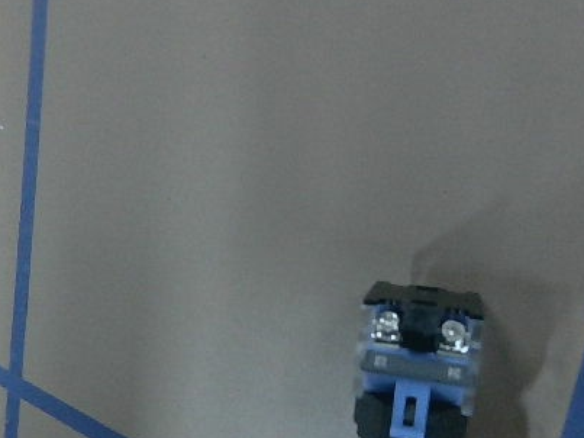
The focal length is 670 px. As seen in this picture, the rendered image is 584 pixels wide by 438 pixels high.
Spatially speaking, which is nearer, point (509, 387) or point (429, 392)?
point (429, 392)

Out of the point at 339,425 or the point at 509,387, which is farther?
the point at 339,425

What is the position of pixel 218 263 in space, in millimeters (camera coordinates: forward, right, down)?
(240, -26, 16)

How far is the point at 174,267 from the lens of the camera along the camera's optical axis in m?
0.253

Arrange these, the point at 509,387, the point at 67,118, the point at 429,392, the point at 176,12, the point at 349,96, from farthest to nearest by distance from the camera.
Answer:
the point at 67,118
the point at 176,12
the point at 349,96
the point at 509,387
the point at 429,392

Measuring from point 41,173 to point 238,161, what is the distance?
107 mm

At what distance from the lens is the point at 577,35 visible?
0.169 m

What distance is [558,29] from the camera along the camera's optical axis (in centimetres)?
17.2

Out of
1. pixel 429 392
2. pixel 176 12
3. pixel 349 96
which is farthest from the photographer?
pixel 176 12

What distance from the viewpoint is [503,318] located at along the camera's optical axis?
0.183 meters

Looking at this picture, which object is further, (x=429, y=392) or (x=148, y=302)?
(x=148, y=302)

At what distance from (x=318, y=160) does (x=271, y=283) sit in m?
0.045

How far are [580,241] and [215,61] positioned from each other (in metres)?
0.134

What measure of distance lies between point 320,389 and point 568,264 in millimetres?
89

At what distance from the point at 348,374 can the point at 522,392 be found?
0.055 m

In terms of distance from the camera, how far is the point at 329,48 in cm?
21.1

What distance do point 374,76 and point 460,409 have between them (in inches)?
3.92

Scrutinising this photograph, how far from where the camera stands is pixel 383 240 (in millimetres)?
203

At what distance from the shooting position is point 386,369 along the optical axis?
0.167 meters

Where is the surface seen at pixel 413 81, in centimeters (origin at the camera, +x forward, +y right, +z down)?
(19.5, 3.5, -3.9)

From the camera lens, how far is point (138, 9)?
255 mm

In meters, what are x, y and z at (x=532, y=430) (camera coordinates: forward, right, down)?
(0.179, 0.066, 0.058)

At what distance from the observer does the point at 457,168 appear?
0.189 metres
